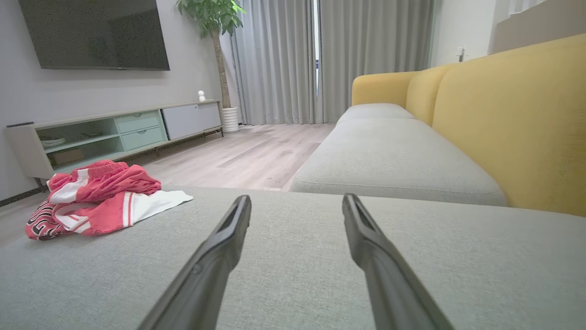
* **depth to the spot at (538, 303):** 0.20 meters.
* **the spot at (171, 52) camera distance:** 2.66 meters.
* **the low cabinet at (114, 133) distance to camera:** 1.86 meters.
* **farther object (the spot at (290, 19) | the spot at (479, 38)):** The spot at (290, 19).
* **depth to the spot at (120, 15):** 2.00 meters.
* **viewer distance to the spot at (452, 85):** 1.09 meters.
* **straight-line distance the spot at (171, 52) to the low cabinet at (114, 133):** 1.40 meters.
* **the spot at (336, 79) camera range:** 3.44 meters.
